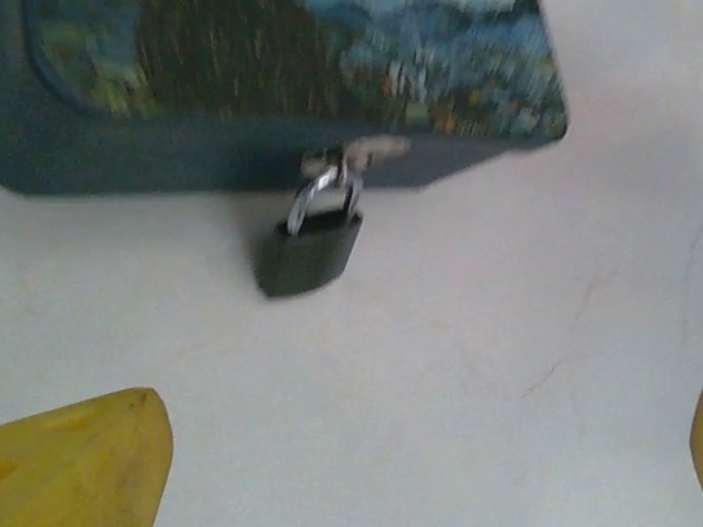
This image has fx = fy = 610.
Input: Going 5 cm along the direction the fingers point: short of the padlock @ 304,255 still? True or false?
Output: True.
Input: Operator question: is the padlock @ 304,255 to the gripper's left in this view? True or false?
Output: True.
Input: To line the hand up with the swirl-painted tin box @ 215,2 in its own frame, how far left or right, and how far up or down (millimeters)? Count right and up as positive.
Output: -49, 51
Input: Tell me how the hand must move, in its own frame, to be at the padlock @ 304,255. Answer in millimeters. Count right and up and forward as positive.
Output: -40, -31, 99
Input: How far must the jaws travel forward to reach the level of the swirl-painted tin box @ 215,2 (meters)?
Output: 0.075
